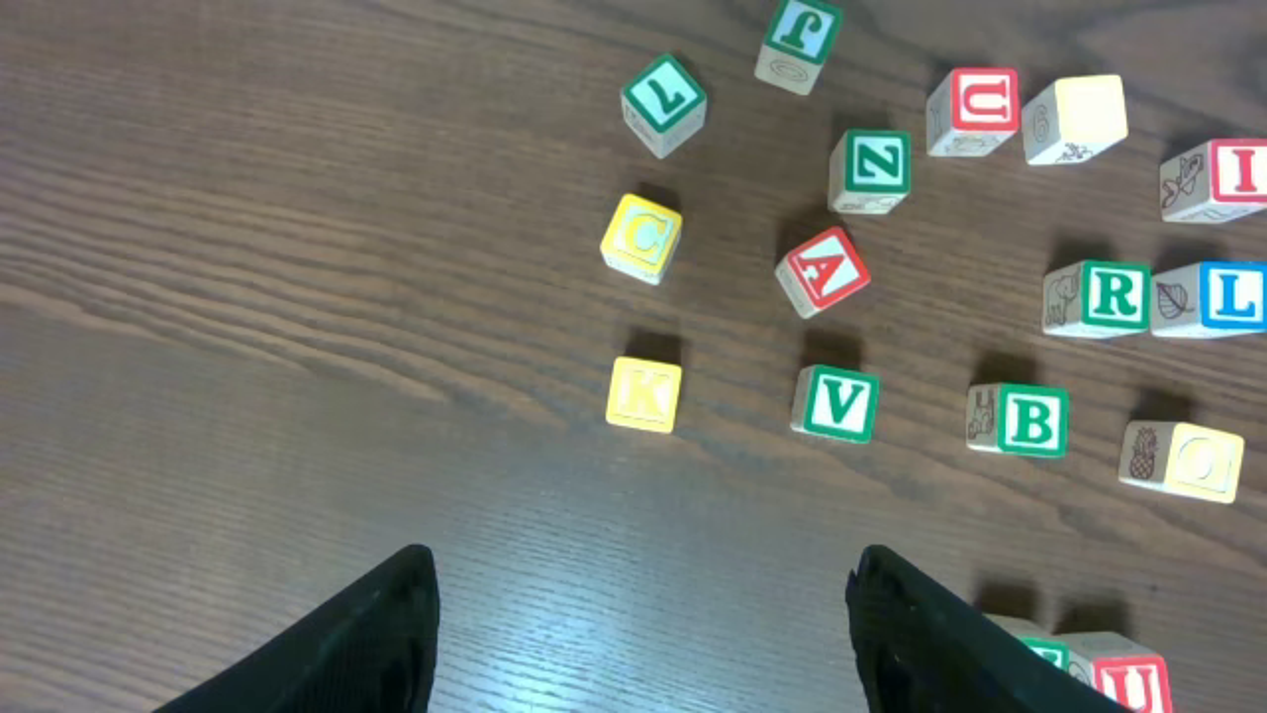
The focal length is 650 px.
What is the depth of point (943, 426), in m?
0.31
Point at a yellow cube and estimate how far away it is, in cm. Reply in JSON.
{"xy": [640, 399], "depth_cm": 28.7}
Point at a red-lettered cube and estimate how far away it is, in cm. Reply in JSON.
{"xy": [820, 274], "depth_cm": 28.8}
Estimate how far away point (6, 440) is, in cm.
32.8
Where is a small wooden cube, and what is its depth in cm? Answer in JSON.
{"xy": [1180, 456], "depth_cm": 27.5}
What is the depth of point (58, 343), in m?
0.33
